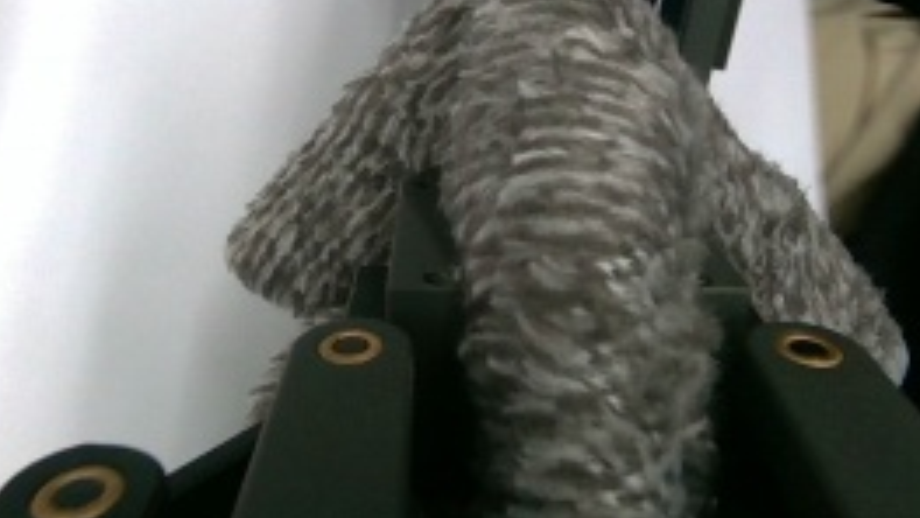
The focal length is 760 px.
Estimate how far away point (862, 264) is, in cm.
30.1
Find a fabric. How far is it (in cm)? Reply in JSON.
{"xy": [890, 54], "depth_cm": 35.8}
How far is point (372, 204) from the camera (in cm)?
9.6
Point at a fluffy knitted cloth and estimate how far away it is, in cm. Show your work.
Position in the image: (529, 92)
Edge pixels: (372, 71), (708, 488)
Apparent span = √((708 - 372)² + (488 - 71)²) = 536 px
True span ≈ 6.0 cm
Distance = focal length · true span / apparent span = 760 · 6.0 / 536 = 8.5 cm
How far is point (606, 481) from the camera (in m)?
0.064
